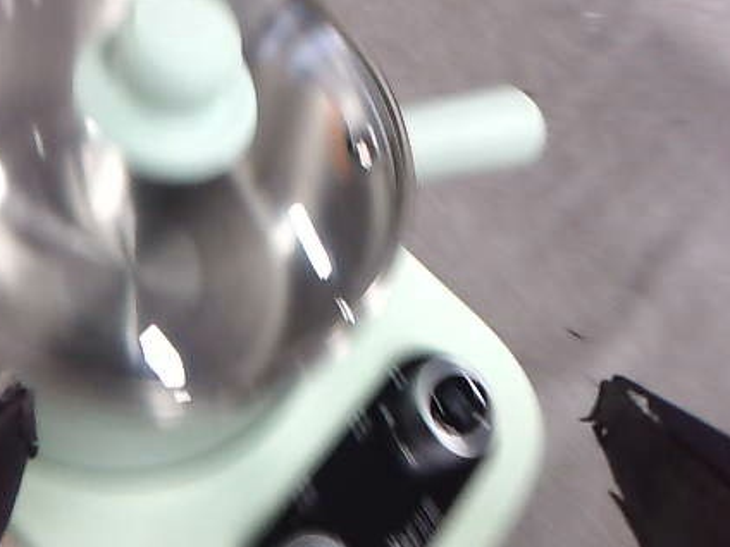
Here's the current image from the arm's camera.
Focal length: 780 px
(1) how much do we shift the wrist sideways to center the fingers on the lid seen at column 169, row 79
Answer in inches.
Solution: 1.5 inches to the left
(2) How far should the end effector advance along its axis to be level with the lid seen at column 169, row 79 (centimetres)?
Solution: 8.7 centimetres
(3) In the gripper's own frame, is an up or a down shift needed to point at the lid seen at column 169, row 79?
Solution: up
